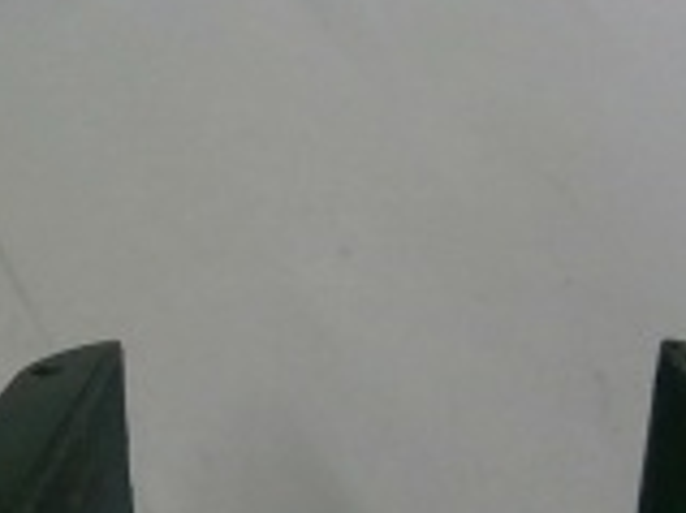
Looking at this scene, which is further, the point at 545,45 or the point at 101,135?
the point at 545,45

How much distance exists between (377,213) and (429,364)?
3.7cm

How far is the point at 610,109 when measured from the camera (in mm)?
222

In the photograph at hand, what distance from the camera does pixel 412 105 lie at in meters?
0.218

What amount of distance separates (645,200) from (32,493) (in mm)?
168

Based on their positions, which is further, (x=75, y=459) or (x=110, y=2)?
(x=110, y=2)

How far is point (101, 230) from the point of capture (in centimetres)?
19.4

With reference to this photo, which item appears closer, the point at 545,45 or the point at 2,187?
the point at 2,187

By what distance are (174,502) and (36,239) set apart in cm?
6.4

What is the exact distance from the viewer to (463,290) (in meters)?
0.192

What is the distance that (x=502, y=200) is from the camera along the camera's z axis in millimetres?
206

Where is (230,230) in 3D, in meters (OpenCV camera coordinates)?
(-0.024, -0.005, 0.196)

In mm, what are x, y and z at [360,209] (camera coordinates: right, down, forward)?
(3, -10, 202)

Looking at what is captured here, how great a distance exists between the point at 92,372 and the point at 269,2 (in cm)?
16.0

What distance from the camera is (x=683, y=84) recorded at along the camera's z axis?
228 mm

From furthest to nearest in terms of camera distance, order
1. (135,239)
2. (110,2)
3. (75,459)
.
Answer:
(110,2)
(135,239)
(75,459)

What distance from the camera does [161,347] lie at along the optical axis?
180mm

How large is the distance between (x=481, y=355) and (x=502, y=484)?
0.027 m

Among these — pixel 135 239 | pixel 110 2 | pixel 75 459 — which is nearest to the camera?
pixel 75 459

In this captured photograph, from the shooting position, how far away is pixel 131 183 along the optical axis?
0.659 ft

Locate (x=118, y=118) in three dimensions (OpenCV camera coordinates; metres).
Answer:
(-0.050, -0.030, 0.210)

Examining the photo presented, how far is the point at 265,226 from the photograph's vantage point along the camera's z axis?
0.648 feet

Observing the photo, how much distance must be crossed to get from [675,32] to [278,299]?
4.84 inches
